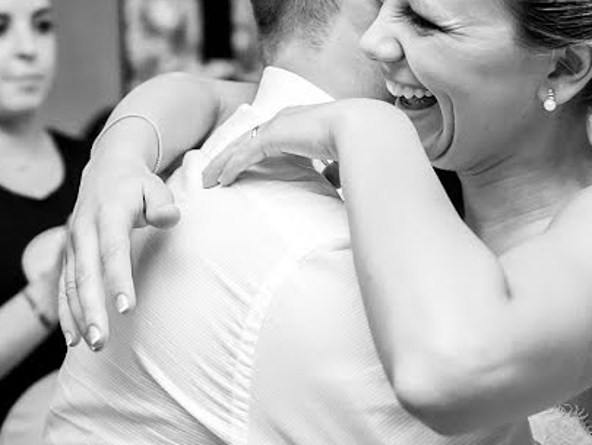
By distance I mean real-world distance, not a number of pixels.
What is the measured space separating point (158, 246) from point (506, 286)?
364mm

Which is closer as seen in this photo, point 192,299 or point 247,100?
point 192,299

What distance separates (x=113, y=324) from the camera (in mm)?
1401

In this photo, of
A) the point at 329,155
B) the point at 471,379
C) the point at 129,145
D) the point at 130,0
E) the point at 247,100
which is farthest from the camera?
the point at 130,0

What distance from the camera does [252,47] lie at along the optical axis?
9943mm

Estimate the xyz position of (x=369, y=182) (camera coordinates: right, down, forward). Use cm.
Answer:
(6, -3, 119)

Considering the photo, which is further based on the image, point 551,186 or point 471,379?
point 551,186

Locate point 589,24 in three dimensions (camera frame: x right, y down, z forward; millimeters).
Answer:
(272, -183, 1363)

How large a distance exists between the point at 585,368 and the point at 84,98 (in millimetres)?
8164

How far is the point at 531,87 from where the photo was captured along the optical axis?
4.60 ft

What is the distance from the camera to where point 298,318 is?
122 centimetres

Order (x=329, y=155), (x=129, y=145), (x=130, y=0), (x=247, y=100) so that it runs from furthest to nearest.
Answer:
(x=130, y=0) → (x=247, y=100) → (x=129, y=145) → (x=329, y=155)

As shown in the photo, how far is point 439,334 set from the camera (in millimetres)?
1089

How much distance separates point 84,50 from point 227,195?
8.04 meters

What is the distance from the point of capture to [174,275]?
1.32m

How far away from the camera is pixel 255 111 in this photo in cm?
149

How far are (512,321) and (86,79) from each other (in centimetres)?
825

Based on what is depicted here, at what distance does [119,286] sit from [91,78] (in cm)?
804

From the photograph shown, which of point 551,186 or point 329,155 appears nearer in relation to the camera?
point 329,155

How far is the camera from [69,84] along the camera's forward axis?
911cm

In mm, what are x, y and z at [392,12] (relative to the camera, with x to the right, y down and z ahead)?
(89, -193, 1362)

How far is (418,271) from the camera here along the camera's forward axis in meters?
1.12

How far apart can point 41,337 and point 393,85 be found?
1174 mm
